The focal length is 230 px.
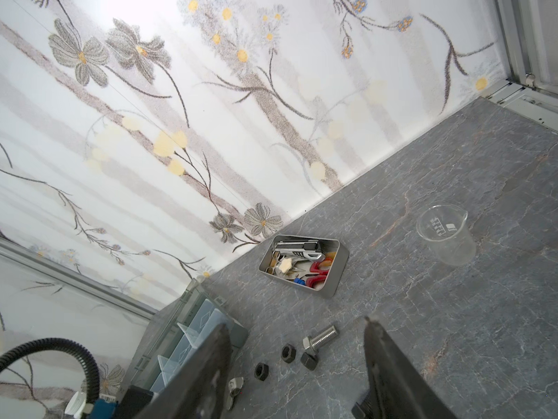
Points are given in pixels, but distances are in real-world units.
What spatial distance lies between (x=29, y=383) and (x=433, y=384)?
927 millimetres

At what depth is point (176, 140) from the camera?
538 mm

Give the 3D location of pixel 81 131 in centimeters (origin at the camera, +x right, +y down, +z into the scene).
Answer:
(-42.5, -15.8, 53.8)

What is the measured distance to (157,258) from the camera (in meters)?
0.77

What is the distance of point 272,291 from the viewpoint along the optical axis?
489 mm

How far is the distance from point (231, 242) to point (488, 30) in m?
0.71

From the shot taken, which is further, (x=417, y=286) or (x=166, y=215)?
(x=166, y=215)

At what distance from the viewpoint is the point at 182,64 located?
45.0cm

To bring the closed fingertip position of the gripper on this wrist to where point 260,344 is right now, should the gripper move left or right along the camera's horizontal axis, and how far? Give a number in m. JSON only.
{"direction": "left", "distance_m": 0.036}

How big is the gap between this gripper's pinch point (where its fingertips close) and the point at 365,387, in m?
0.25

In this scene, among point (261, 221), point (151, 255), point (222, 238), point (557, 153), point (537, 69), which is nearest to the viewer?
point (557, 153)

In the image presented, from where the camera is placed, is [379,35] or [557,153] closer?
[557,153]

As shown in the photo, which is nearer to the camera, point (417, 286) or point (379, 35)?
point (417, 286)

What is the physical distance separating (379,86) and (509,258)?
342 mm

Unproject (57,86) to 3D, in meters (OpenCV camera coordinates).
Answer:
(-0.431, -0.225, 0.487)

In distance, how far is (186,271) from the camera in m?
0.80

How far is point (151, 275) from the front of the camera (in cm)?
81.9

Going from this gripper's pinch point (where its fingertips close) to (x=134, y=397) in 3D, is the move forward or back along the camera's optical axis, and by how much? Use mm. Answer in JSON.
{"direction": "forward", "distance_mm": 150}

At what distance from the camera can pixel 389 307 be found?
0.30 m

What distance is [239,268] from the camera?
0.65 metres

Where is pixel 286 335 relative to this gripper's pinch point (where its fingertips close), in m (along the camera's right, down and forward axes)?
(0.008, 0.148, 0.302)

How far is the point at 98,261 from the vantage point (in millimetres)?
784

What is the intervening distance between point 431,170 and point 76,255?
97.3cm

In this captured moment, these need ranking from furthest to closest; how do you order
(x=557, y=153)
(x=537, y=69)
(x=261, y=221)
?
1. (x=261, y=221)
2. (x=537, y=69)
3. (x=557, y=153)

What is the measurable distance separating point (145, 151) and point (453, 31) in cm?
65.1

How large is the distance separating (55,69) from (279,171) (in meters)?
0.46

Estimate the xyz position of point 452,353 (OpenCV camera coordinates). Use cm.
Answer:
(17.6, 13.6, 23.2)
